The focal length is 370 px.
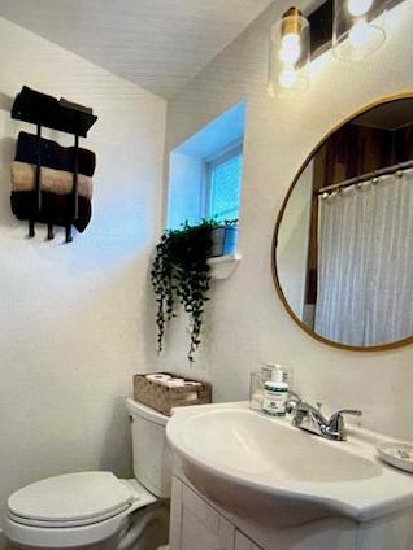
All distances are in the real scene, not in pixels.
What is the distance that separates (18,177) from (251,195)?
97cm

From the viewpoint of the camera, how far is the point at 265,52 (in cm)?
149

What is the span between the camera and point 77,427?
1699mm

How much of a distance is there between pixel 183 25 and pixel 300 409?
1499mm

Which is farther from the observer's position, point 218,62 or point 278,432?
point 218,62

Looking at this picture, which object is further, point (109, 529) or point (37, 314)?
point (37, 314)

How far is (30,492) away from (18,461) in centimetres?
34

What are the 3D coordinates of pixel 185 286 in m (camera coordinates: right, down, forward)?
(-0.10, 0.06, 1.69)

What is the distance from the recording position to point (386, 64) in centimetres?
108

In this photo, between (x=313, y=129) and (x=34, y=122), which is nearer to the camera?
(x=313, y=129)

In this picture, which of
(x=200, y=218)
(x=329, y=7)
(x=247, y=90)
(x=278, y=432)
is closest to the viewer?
(x=278, y=432)

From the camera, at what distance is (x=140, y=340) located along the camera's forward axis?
190cm

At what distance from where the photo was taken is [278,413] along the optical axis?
1.10 metres

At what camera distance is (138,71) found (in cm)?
185

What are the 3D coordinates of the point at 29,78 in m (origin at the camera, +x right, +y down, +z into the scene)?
(-0.79, -0.86, 1.68)

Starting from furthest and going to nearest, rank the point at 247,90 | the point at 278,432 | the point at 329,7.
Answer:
the point at 247,90, the point at 329,7, the point at 278,432

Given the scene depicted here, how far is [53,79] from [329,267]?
1.48m

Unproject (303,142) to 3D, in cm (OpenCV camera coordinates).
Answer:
(31, -42, 130)

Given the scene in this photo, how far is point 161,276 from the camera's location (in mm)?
1903

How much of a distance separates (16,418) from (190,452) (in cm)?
118

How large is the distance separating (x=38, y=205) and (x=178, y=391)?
99cm

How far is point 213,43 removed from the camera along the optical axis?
167cm

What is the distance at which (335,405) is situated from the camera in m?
1.06
